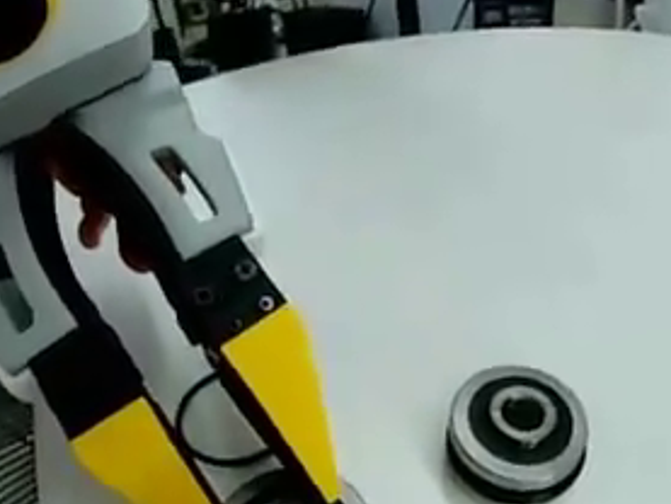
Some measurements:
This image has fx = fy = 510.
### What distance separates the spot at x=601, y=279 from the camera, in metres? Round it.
~0.21 metres

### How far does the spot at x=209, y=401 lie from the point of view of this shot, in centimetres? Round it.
~17 centimetres

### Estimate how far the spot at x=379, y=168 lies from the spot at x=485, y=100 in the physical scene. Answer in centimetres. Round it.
~16 centimetres

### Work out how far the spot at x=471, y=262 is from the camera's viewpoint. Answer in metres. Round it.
~0.22 metres

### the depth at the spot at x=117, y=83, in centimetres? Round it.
~11 centimetres

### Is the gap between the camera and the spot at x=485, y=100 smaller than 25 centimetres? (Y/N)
N

